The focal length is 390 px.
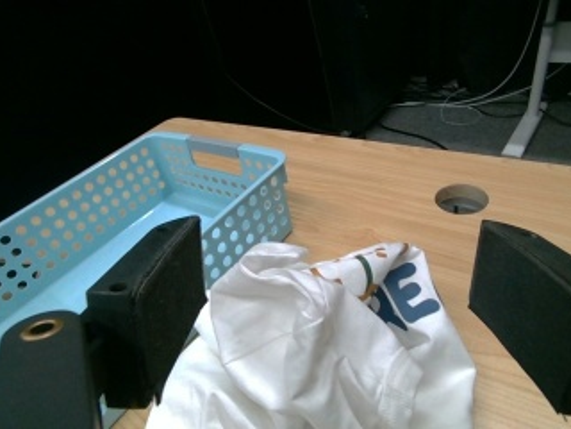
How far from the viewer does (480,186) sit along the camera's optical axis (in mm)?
385

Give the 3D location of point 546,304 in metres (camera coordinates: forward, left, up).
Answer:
(0.070, -0.049, -0.017)

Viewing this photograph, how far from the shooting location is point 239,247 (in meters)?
0.331

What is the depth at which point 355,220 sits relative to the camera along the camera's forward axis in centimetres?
38.7

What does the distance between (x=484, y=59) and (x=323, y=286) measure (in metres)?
1.911

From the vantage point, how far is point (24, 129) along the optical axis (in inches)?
44.13

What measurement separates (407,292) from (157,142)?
33.9 centimetres

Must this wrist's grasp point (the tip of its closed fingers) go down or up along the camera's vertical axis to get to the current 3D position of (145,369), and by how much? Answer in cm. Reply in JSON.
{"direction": "down", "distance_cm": 2.0}

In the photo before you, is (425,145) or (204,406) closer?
(204,406)

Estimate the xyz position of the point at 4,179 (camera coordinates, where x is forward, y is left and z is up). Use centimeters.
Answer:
(112.4, 79.3, 9.8)

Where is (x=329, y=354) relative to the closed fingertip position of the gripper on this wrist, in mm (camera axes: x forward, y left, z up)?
(75, -7, -61)

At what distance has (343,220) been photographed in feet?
1.286

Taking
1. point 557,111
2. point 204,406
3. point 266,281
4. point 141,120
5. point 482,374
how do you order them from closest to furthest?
1. point 266,281
2. point 204,406
3. point 482,374
4. point 141,120
5. point 557,111

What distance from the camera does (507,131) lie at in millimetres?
1555

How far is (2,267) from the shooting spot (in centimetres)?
37.2

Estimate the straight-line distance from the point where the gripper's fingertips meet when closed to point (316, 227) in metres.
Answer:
0.280

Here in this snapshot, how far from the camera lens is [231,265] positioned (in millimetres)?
329

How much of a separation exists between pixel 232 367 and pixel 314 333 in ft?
0.198

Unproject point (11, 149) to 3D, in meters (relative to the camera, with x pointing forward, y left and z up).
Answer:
(1.110, 0.763, 0.182)

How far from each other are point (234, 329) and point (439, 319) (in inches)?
4.83

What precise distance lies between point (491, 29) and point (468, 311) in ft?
5.843

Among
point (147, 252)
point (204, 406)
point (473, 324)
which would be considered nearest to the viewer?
point (147, 252)

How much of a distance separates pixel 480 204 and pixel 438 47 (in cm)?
178.7

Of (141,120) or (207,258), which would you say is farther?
(141,120)

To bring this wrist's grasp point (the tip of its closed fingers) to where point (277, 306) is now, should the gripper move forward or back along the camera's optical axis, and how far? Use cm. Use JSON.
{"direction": "forward", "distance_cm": 9.6}

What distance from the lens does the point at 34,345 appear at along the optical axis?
5.9 cm

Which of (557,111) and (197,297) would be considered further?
(557,111)
